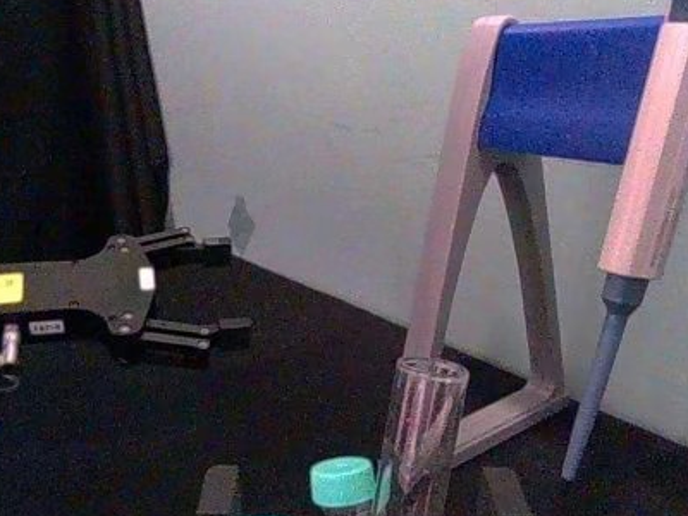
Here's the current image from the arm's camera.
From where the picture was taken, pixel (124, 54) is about 95 centimetres away.
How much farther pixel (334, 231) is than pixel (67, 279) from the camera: 34 centimetres.
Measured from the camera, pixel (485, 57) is 37 centimetres away.
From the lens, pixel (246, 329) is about 38 centimetres away.
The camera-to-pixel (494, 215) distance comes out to 54 centimetres.
